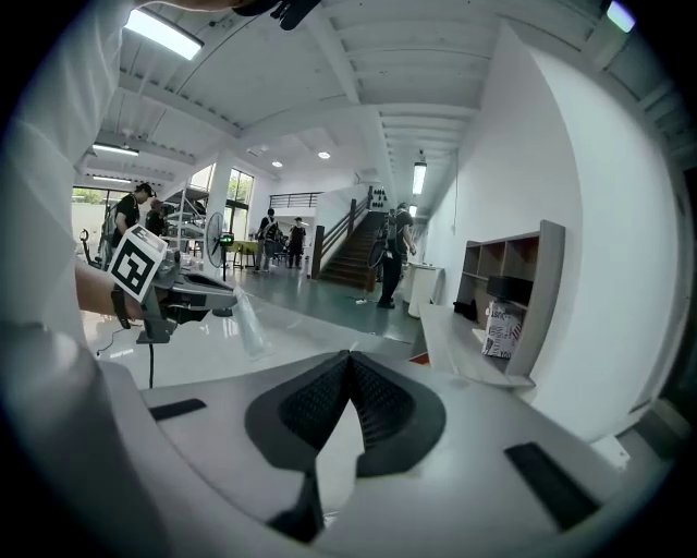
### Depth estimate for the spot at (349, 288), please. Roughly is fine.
3.6 meters

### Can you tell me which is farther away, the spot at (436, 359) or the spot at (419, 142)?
the spot at (419, 142)

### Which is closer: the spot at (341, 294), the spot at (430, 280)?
the spot at (430, 280)

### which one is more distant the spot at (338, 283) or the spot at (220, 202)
the spot at (338, 283)

